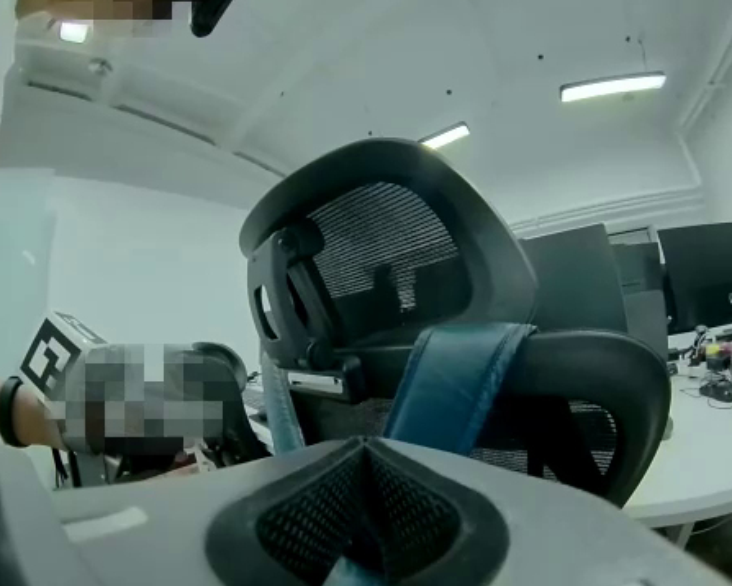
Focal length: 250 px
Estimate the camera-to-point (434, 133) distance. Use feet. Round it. Estimated at 7ft.
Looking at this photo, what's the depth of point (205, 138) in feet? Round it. Looks like 7ft.
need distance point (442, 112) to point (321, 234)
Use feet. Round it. ~10ft
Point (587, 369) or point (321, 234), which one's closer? Point (587, 369) is the nearer one.
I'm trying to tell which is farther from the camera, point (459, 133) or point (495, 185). It's point (495, 185).
